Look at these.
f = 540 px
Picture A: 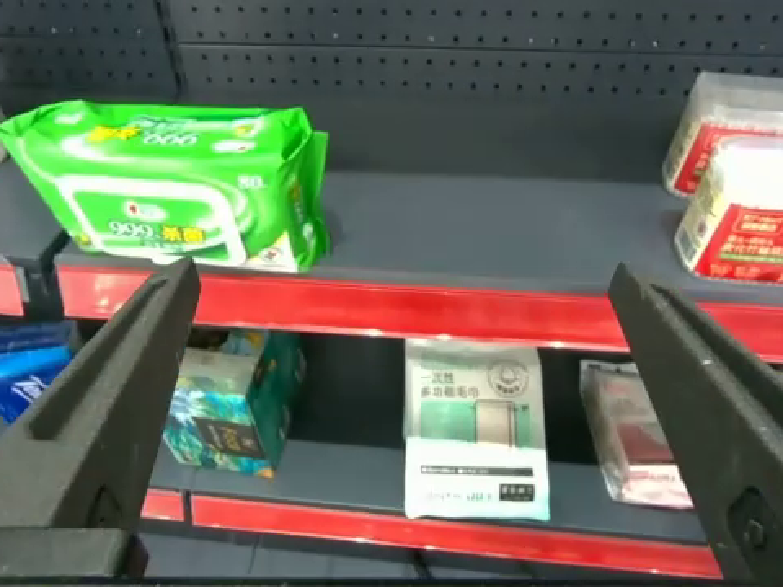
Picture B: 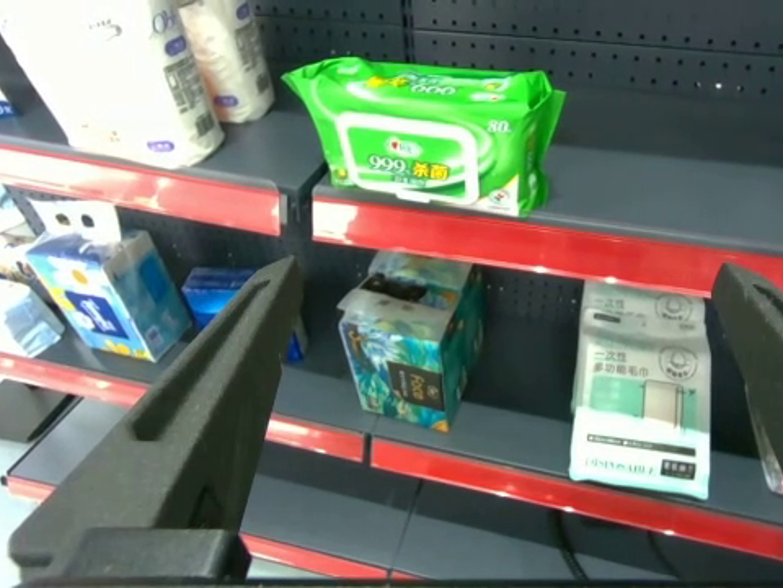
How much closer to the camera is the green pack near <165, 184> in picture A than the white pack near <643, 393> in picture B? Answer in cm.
37.7 centimeters.
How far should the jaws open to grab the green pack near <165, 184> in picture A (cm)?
10.3 centimeters.
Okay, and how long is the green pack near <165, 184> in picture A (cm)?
18.7 centimeters.
